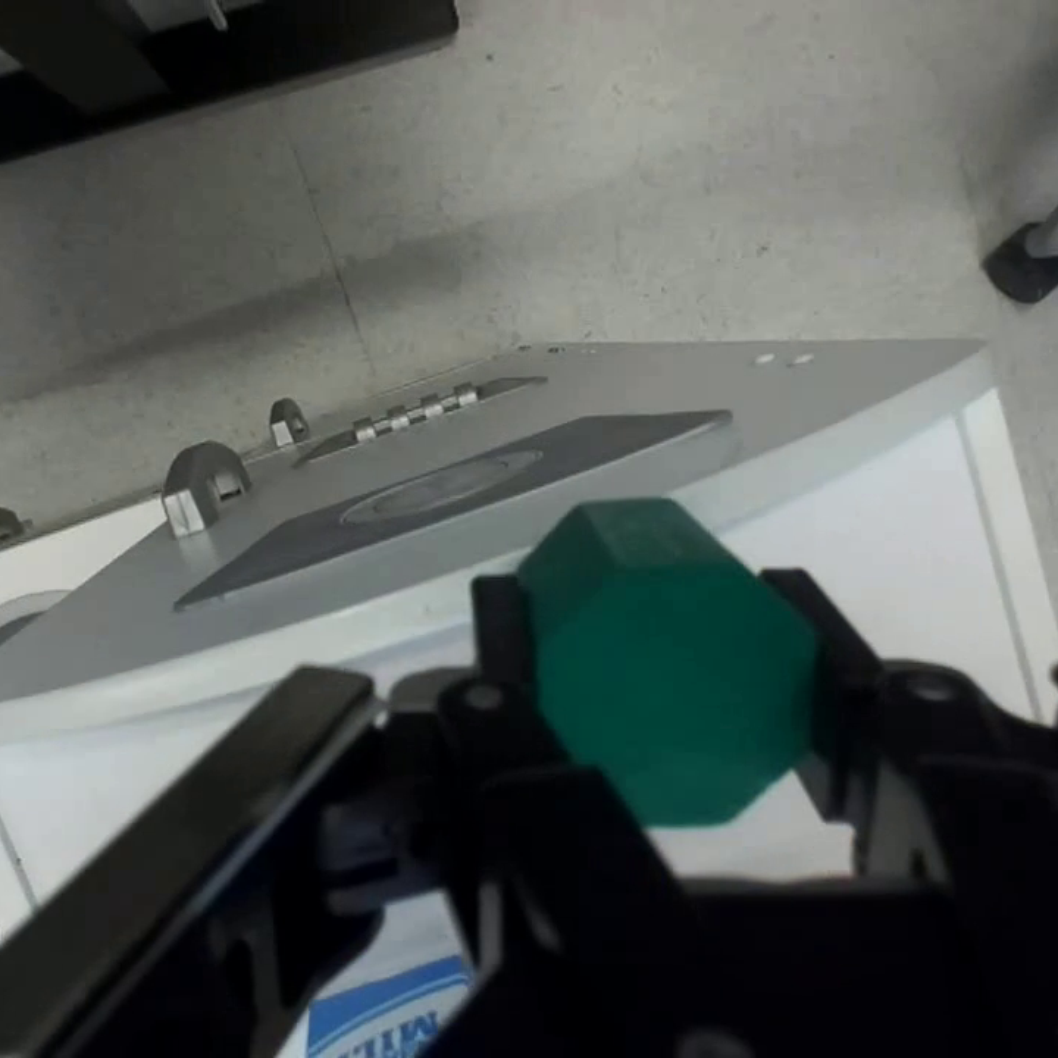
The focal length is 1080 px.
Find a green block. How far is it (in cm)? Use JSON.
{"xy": [673, 644], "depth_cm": 14.6}
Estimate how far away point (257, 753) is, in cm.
11.1
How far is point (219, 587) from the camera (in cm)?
26.7
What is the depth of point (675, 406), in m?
0.304
